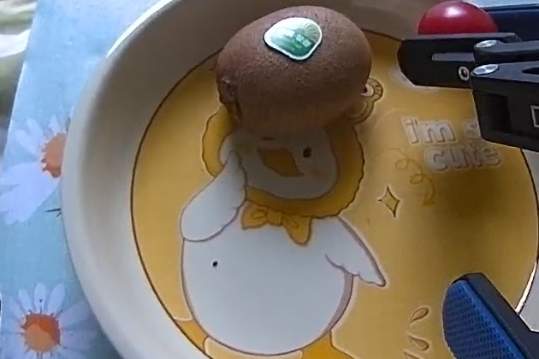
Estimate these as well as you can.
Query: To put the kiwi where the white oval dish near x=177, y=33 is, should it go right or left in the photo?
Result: Left
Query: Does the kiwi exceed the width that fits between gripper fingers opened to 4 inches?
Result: Nope
